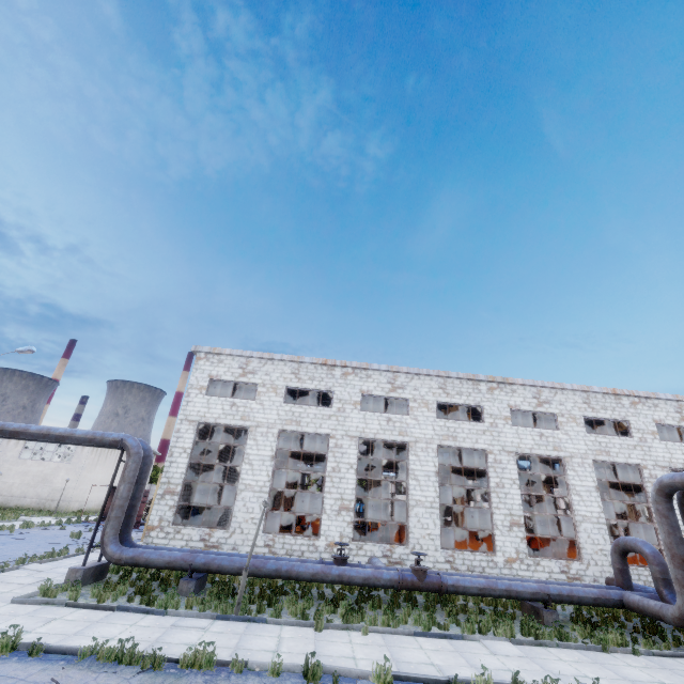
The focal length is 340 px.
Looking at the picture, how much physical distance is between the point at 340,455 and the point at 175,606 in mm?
9819

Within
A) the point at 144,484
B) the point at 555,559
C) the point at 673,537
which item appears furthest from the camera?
the point at 555,559

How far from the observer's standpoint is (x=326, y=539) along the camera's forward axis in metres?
17.1

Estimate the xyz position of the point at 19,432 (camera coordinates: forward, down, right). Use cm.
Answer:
(1411, 373, -1329)

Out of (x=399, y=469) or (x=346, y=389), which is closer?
(x=346, y=389)

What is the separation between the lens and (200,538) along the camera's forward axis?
55.0 ft

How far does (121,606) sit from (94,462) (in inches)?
1417

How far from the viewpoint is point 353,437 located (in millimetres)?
19266

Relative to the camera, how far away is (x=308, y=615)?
10.7 m

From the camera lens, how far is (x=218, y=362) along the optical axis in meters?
20.6

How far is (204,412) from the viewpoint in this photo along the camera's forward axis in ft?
63.4

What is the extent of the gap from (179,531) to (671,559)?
19.9 meters

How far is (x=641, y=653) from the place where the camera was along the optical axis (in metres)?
10.6

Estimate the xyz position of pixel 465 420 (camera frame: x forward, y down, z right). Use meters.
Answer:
(21.09, 4.84, 7.61)

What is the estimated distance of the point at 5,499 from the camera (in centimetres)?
3509

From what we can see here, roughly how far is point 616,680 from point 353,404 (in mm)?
13907

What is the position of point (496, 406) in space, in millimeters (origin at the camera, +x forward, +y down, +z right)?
(20594, 3894, 9299)

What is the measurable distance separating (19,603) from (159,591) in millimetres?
3967

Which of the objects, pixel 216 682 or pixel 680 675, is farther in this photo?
pixel 680 675

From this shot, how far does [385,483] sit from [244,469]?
4707cm

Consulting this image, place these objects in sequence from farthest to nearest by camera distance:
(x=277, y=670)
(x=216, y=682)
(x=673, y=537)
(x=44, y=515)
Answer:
(x=44, y=515)
(x=673, y=537)
(x=277, y=670)
(x=216, y=682)

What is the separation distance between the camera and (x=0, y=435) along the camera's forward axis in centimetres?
1416

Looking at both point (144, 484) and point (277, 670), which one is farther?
point (144, 484)
